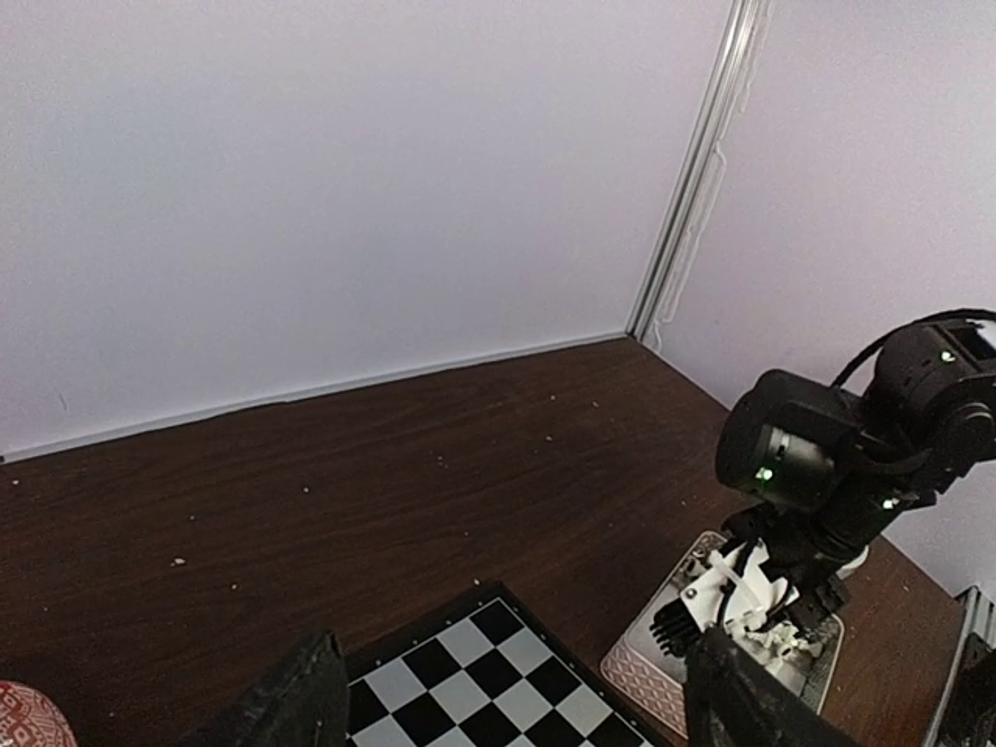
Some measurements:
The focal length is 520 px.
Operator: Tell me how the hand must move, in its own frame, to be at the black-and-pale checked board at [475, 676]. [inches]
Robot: Left 1.1 inches, then down 9.2 inches, then forward 6.1 inches
